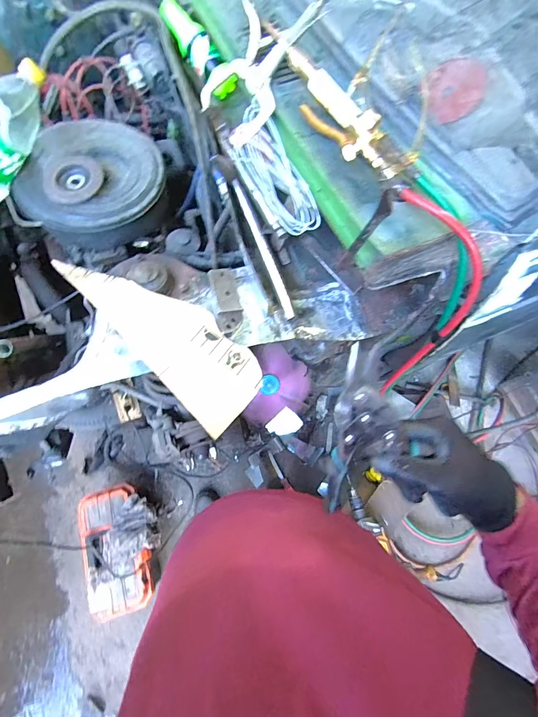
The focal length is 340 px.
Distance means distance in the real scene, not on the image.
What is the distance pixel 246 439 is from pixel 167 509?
413 millimetres

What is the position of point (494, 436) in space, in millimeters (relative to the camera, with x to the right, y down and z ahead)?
(976, 340, 1485)

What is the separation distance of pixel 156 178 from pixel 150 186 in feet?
0.06

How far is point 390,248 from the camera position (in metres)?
0.51

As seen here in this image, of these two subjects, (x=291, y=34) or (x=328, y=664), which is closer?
(x=328, y=664)

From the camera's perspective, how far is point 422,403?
1526 millimetres

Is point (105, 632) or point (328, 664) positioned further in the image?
point (105, 632)

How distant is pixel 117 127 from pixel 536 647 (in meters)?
0.95

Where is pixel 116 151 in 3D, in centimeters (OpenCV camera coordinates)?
(-27.3, -36.9, 61.1)

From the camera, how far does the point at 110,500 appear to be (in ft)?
3.95

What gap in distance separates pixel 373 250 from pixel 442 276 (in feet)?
0.41

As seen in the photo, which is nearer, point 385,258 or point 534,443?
point 385,258

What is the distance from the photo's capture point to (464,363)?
1.65m

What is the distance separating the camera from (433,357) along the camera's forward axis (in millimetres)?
1636

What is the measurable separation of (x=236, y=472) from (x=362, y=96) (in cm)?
129.1

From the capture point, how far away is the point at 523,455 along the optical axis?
1.53 m

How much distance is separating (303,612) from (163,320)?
0.40 meters

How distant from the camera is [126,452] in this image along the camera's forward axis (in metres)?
1.41

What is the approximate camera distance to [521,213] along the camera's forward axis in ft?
1.65

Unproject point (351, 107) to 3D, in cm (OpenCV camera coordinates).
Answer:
(12.3, -37.5, 51.1)

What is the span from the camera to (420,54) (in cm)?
53.6

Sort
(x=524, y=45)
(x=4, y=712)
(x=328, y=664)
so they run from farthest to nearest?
(x=4, y=712) → (x=524, y=45) → (x=328, y=664)

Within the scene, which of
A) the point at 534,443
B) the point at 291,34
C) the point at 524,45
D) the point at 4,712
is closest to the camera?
the point at 524,45
